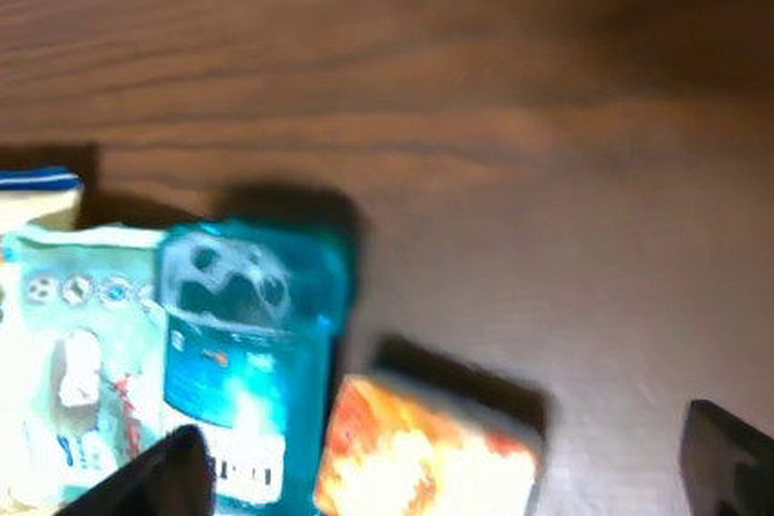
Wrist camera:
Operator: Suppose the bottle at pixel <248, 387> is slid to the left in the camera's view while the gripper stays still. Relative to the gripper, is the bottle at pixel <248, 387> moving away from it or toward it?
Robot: away from it
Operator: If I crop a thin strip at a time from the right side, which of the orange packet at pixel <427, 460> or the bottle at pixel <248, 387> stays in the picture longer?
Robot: the bottle
